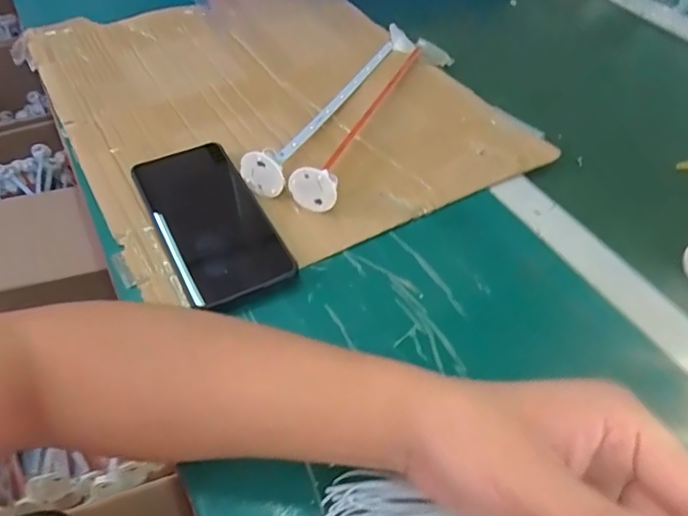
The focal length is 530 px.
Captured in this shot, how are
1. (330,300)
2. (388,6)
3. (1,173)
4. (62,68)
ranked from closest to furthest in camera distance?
(330,300) < (62,68) < (388,6) < (1,173)

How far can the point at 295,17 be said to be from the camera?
714 millimetres

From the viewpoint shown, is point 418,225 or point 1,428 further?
point 418,225

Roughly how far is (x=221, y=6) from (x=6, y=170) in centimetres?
68.5

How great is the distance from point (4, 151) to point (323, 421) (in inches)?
45.35

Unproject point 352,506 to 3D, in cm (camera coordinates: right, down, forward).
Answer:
(0.4, 12.8, 27.4)

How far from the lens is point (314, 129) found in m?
0.483

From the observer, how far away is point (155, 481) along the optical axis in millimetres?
690

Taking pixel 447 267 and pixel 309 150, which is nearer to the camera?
pixel 447 267

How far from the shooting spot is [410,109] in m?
0.514

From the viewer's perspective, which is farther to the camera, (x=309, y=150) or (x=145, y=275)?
(x=309, y=150)

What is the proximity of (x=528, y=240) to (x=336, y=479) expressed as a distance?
236mm

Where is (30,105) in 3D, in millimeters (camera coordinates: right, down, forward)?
(-793, -385, 1345)

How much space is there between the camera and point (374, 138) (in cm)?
47.4

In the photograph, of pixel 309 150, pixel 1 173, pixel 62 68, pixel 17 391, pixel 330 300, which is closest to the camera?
pixel 17 391

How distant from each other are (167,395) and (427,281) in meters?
0.202

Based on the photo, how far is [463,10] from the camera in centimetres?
81.6

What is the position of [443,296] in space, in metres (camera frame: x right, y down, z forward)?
(0.069, 0.027, 0.371)

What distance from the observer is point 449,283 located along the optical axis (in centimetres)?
37.8

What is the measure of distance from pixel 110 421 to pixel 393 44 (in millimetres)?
494

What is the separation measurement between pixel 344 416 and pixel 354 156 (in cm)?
27.0

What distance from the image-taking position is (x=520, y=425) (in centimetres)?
20.9

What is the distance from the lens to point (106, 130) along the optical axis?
0.488m
